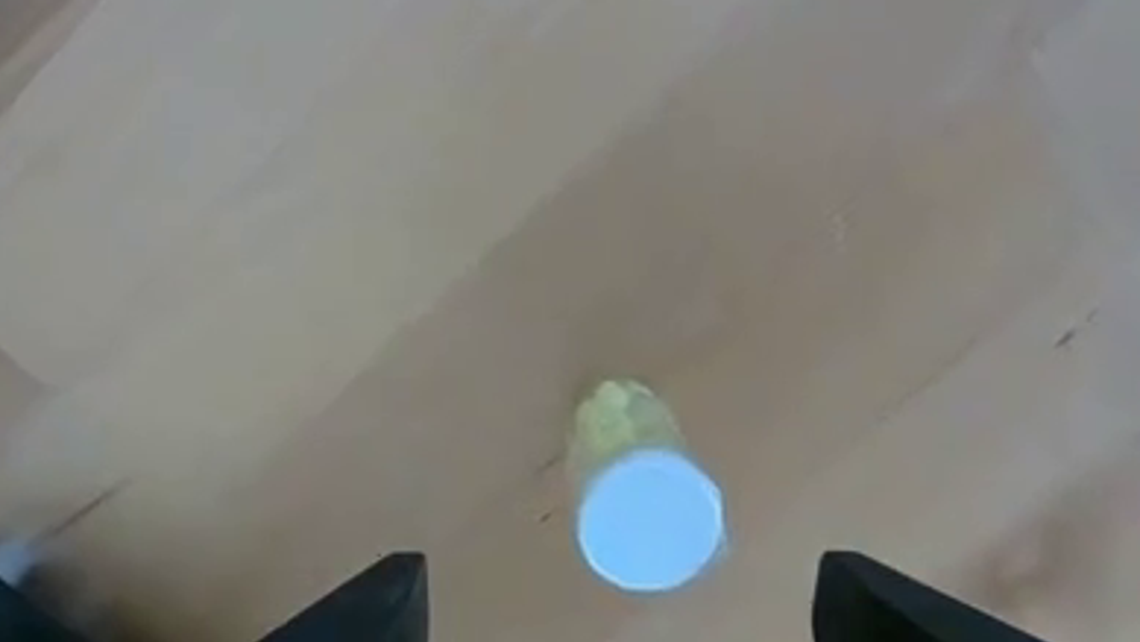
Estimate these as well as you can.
the white cap at pixel x=649, y=529, width
Give it in millimeters. Answer in a sentence. -> The span of the white cap at pixel x=649, y=529 from edge to edge is 27 millimeters.
